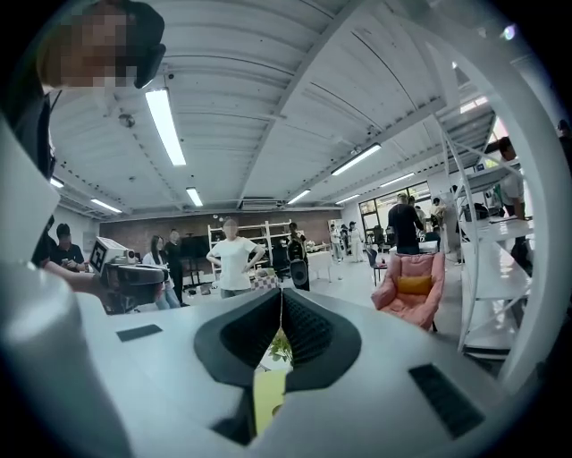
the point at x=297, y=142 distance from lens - 224 cm
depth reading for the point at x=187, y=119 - 128 cm
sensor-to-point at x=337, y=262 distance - 499 cm
